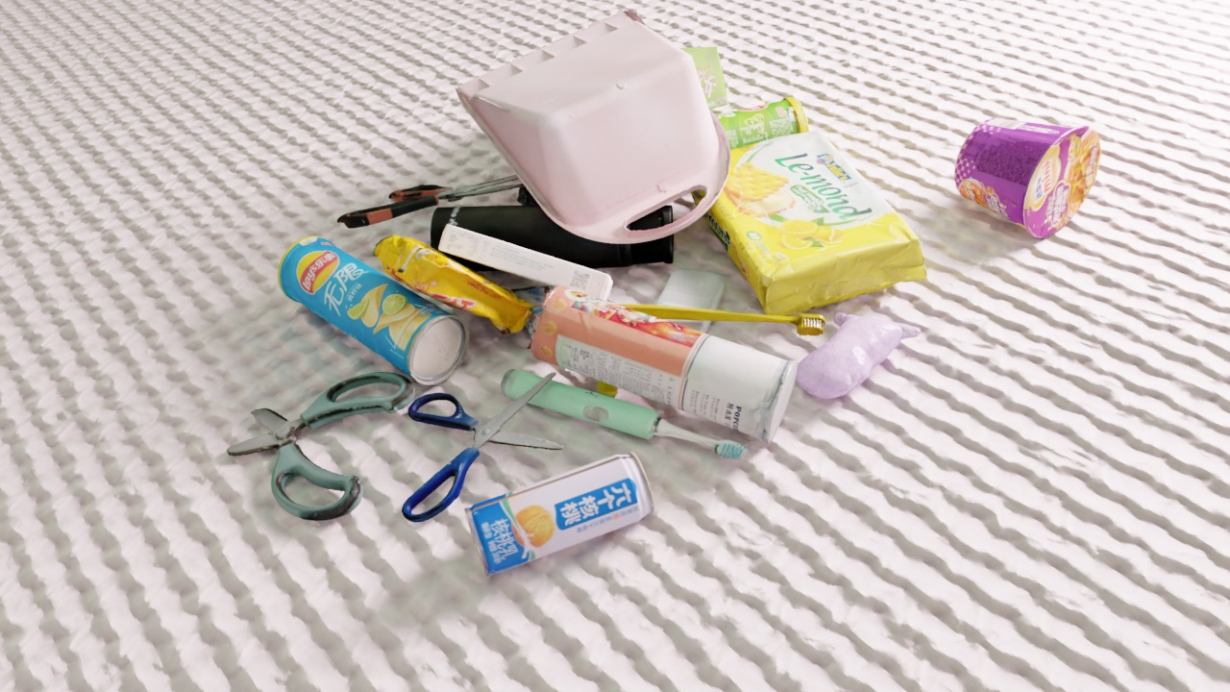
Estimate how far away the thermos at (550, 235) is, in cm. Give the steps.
Edges: (430, 235), (673, 237)
True size across the line of sight ≈ 25.1 cm
Size in pixels = √((673 − 430)² + (237 − 235)²) = 243 px
Focal length ≈ 880 px
Depth = focal length × true size / size in pixels = 880 × 25.1 / 243 = 90.9 cm
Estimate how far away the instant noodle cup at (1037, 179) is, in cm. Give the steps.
Edges: (954, 170), (1098, 170)
True size across the line of sight ≈ 14.3 cm
Size in pixels = 1098 − 954 = 144 px
Depth = focal length × true size / size in pixels = 880 × 14.3 / 144 = 87.4 cm
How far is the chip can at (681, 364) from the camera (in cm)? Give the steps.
Edges: (536, 315), (788, 404)
True size across the line of sight ≈ 22.3 cm
Size in pixels = √((788 − 536)² + (404 − 315)²) = 267 px
Depth = focal length × true size / size in pixels = 880 × 22.3 / 267 = 73.5 cm
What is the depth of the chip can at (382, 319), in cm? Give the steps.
Edges: (283, 255), (460, 363)
True size across the line of sight ≈ 19.8 cm
Size in pixels = √((460 − 283)² + (363 − 255)²) = 207 px
Depth = focal length × true size / size in pixels = 880 × 19.8 / 207 = 84.2 cm
